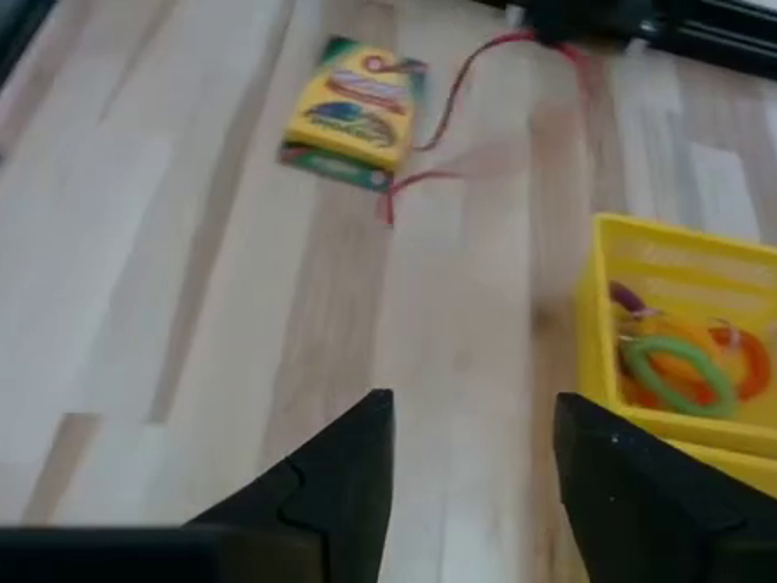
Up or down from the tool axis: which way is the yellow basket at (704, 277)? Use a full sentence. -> In the tool frame, pointing straight at the yellow basket at (704, 277) requires the gripper to move down.
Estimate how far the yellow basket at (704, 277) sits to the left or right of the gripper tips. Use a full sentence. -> Seen from the wrist camera, the yellow basket at (704, 277) is offset from the fingertips by 154 millimeters to the right.
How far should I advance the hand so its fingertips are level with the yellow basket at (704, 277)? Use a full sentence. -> The forward offset of the yellow basket at (704, 277) from the gripper's fingertips along the tool axis is 223 millimeters.
